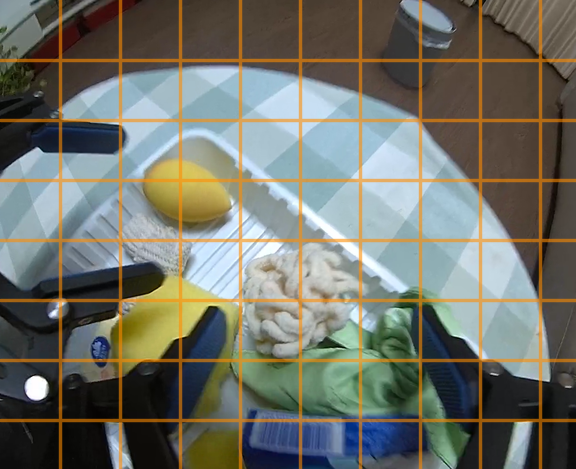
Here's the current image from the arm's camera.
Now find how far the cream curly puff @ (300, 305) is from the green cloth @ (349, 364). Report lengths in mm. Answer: 37
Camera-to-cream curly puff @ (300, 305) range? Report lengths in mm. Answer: 117
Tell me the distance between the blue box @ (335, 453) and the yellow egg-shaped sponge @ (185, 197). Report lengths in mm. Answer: 153
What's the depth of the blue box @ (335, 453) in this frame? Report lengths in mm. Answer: 81
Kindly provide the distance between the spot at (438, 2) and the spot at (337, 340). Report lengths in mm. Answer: 2243
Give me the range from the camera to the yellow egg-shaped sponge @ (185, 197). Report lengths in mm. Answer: 166
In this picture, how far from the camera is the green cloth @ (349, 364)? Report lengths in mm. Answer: 120
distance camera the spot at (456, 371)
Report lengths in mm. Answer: 66
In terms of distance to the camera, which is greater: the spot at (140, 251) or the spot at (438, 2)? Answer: spot at (438, 2)
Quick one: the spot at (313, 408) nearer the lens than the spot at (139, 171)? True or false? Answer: True.
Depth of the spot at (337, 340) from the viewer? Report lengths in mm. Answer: 131
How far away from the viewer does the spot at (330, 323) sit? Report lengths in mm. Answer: 117
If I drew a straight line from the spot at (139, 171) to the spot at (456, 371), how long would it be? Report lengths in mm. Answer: 202
